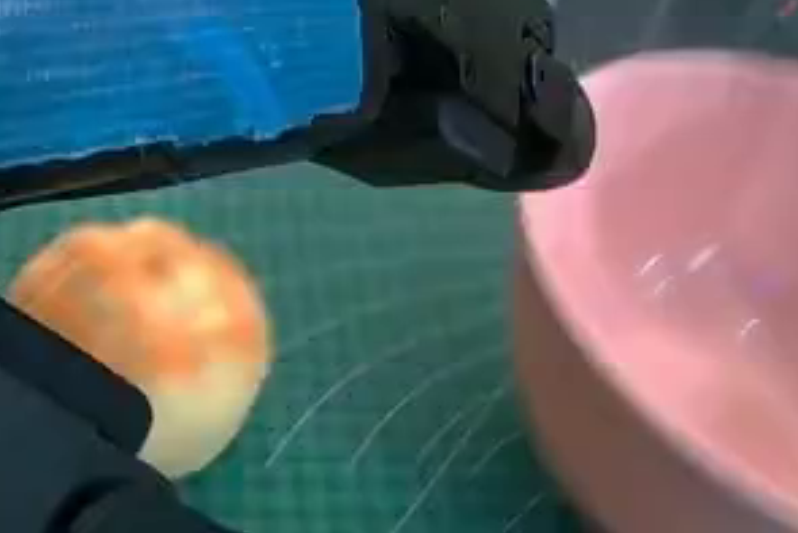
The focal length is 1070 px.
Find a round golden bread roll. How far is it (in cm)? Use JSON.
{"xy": [147, 296], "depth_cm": 28.6}
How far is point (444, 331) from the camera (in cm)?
37.0
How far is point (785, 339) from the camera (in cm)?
37.9
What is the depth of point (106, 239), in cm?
30.3
